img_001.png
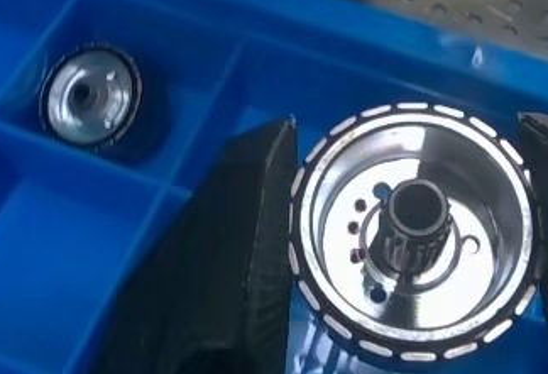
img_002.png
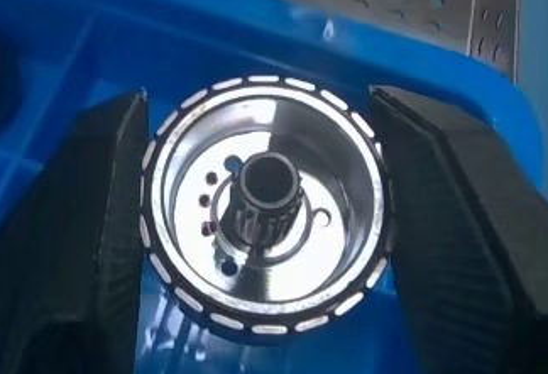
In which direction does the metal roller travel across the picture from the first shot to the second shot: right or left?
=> left
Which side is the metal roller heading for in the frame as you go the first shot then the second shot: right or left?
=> left
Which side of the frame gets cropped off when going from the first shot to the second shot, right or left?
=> left
